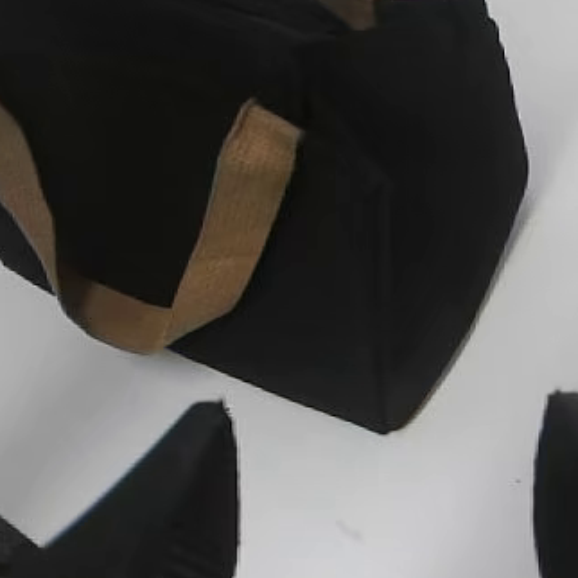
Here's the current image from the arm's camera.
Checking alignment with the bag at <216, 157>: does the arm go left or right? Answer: left
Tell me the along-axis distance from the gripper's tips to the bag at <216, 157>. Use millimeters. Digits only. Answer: 200
